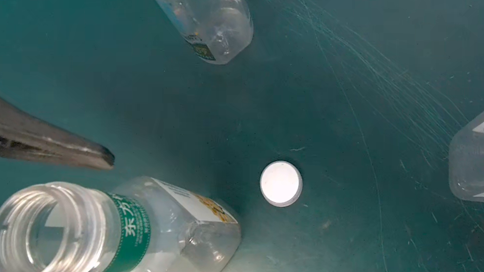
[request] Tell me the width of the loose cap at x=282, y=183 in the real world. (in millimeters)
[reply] Somewhere near 41 millimeters.
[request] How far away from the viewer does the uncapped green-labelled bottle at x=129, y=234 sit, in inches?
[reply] About 6.5 inches.
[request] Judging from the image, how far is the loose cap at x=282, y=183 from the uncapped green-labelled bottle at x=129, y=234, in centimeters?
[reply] Just about 17.4 centimeters.
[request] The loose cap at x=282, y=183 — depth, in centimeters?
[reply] That's 31.9 centimeters.
